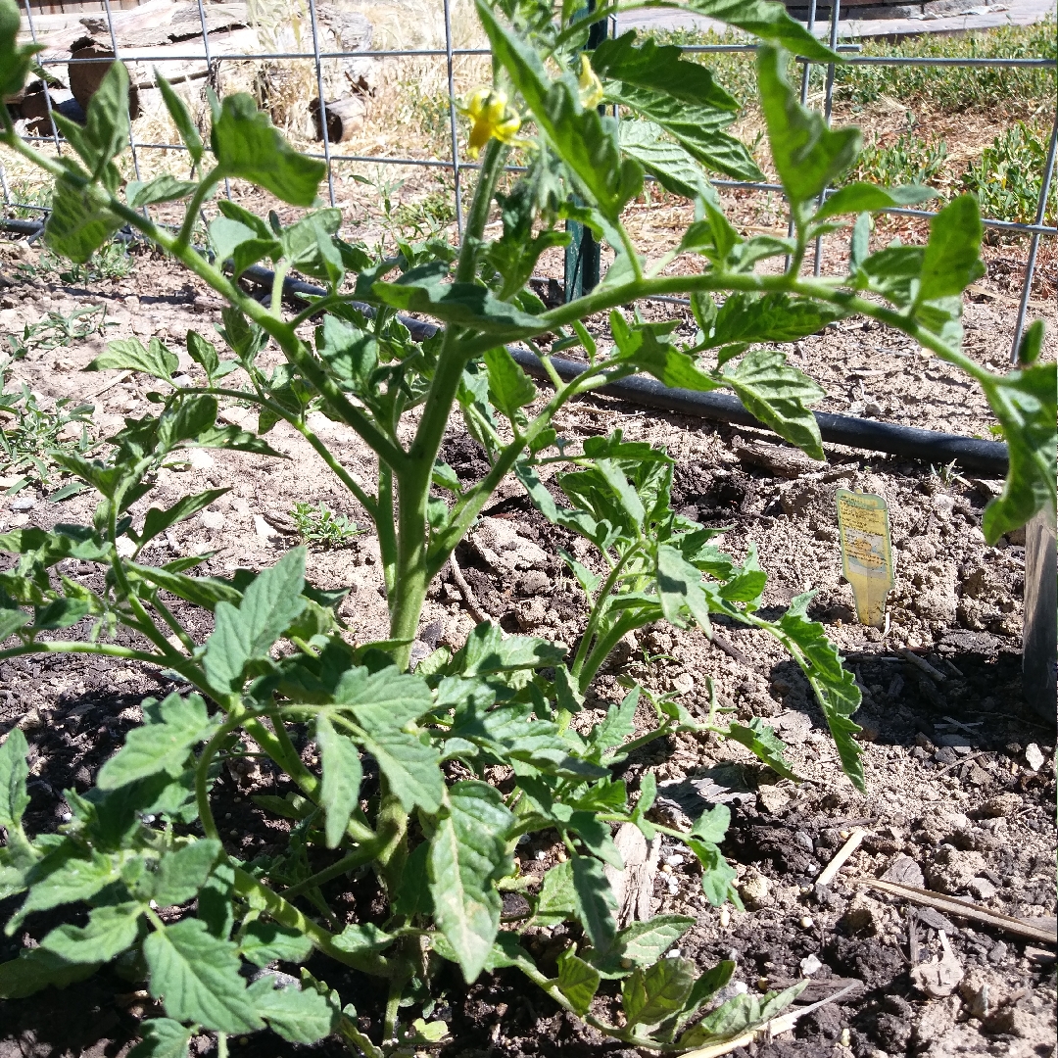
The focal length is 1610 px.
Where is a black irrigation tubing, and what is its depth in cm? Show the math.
Position in the image: (735, 408)
Opposite edges: (242, 275), (1004, 471)
Apparent span = √((1004 − 242)² + (471 − 275)²) = 787 px
Real span ≈ 68.9 cm
Distance from the camera = focal length × real span / apparent span = 1610 × 68.9 / 787 = 141.0 cm
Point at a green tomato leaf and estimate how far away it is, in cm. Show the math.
Position in the image: (470, 871)
Opposite edges: (465, 979), (474, 782)
Apparent span = √((474 − 465)² + (979 − 782)²) = 197 px
Real span ≈ 10.1 cm
Distance from the camera = focal length × real span / apparent span = 1610 × 10.1 / 197 = 82.5 cm
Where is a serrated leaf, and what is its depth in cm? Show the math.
Position in the image: (828, 683)
Opposite edges: (795, 598), (863, 789)
Apparent span = √((863 − 795)² + (789 − 598)²) = 203 px
Real span ≈ 12.0 cm
Distance from the camera = focal length × real span / apparent span = 1610 × 12.0 / 203 = 95.2 cm
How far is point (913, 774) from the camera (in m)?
1.094
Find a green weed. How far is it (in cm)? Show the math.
Position in the image: (322, 527)
Opposite edges: (289, 513), (356, 538)
Apparent span = √((356 − 289)² + (538 − 513)²) = 72 px
Real span ≈ 5.9 cm
Distance from the camera = focal length × real span / apparent span = 1610 × 5.9 / 72 = 131.9 cm
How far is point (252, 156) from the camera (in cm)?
77.5
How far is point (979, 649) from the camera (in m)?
1.190
